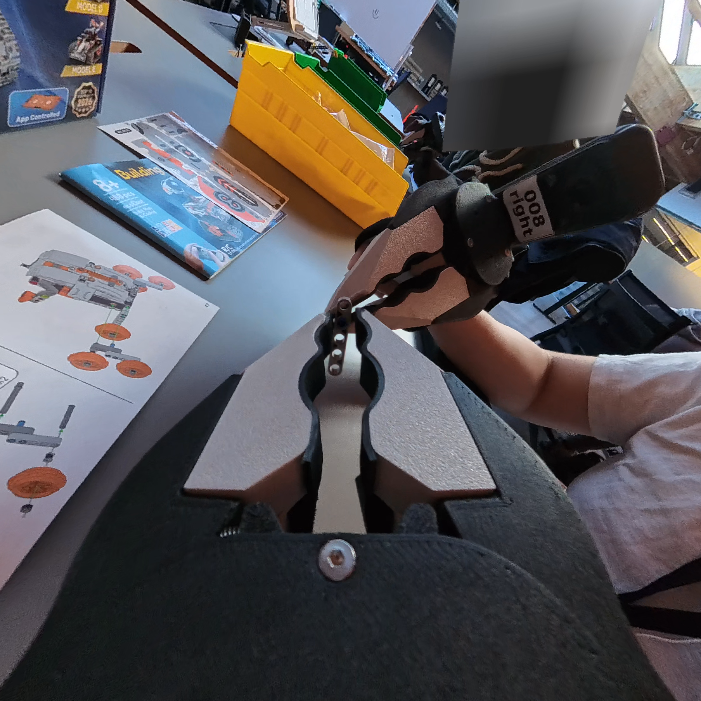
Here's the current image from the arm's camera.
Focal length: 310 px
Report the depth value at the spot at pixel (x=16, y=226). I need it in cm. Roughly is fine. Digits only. 19
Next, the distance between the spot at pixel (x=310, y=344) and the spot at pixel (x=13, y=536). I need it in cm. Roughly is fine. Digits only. 13
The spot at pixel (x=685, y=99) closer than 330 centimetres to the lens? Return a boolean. False
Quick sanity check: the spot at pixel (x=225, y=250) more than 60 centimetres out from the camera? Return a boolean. False
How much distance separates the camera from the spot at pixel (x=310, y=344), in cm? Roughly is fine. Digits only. 11
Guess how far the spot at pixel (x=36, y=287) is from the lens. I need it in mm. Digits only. 173
